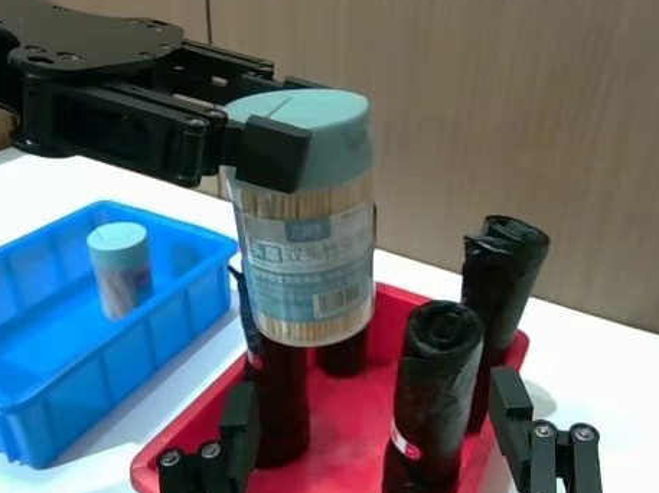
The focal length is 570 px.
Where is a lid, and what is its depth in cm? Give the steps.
Position in the image: (118, 245)
Edge pixels: (89, 247), (146, 243)
Size in pixels = sqrt((146 - 89)^2 + (247 - 243)^2) = 57 px
Real size: about 4.6 cm
Distance = focal length * real size / size in pixels = 570 * 4.6 / 57 = 46.0 cm
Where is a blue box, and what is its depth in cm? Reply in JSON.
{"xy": [15, 356], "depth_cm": 47.8}
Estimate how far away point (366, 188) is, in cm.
19.0
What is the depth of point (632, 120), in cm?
49.5
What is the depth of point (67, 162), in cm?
84.6
